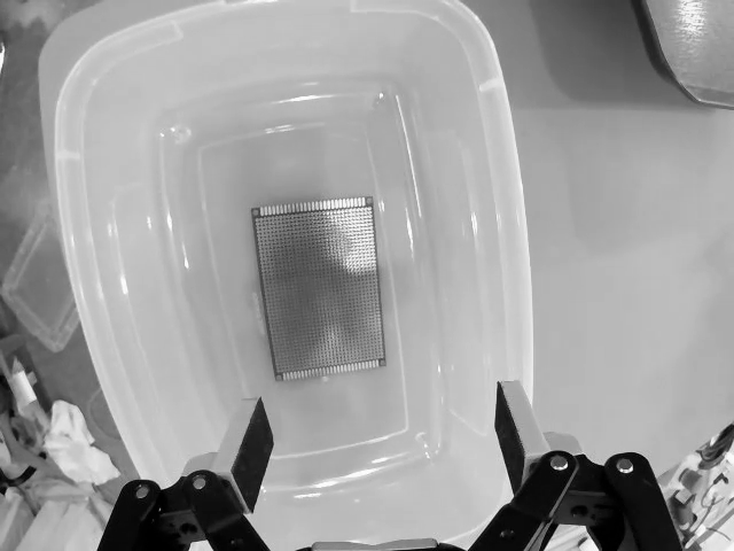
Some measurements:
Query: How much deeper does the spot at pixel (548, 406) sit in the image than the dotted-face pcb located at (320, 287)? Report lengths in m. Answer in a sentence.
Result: Depth difference is 0.057 m.
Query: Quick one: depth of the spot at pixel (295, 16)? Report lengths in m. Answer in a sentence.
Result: It's about 0.164 m away.
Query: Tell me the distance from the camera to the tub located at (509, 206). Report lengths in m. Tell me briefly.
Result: 0.188 m, roughly.
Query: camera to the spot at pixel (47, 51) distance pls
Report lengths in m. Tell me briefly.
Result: Roughly 0.213 m from the viewpoint.
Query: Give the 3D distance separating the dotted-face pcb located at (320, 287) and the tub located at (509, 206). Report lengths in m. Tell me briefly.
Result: approx 0.142 m
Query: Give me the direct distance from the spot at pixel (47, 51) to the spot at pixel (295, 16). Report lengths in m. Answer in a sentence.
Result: That's roughly 0.222 m.
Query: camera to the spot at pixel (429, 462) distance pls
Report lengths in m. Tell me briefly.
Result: Roughly 0.326 m from the viewpoint.
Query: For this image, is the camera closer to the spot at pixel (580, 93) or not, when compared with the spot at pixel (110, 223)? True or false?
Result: False
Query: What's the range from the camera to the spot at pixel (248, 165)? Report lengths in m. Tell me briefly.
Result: 0.259 m or so.
